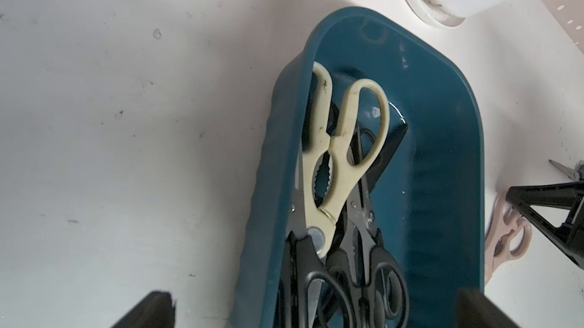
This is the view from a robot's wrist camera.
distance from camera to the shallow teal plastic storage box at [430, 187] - 10 inches
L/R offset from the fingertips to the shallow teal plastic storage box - right by 4 inches
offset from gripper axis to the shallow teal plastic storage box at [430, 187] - right by 4 inches; down by 3 inches
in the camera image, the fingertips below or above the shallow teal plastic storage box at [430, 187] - below
